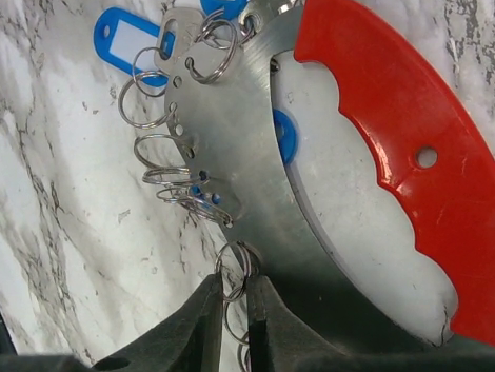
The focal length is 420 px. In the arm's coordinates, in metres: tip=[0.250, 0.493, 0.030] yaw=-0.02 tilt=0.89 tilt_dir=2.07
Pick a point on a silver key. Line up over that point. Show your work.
Silver key: at (263, 7)
Spot straight below the gripper: (252, 274)
Error right in the image ≈ 0.010 m
Error up in the image ≈ 0.093 m
Image right, in the arm's axes = (cos(yaw), sin(yaw)) = (cos(-0.02), sin(-0.02)) = (1.000, -0.020)
Image up, in the arm's axes = (-sin(yaw), cos(yaw)) = (0.020, 1.000)
Move = error right × image right + error up × image up = 0.010 × (1.000, -0.020) + 0.093 × (0.020, 1.000) = (0.012, 0.093) m
Goal = tip + move = (0.250, 0.493) + (0.012, 0.093) = (0.262, 0.586) m
Distance to move = √(0.012² + 0.093²) = 0.094 m
Lined up already (within 0.02 m)? 0.094 ≥ 0.02, so no
